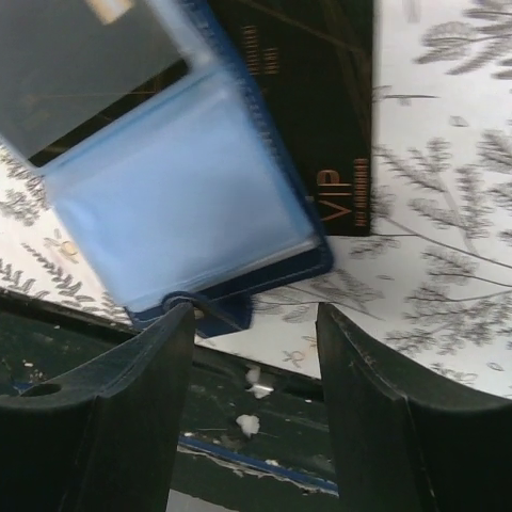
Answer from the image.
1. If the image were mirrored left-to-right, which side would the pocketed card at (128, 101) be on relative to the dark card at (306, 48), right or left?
right
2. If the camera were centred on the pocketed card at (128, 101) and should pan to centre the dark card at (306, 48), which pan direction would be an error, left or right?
left
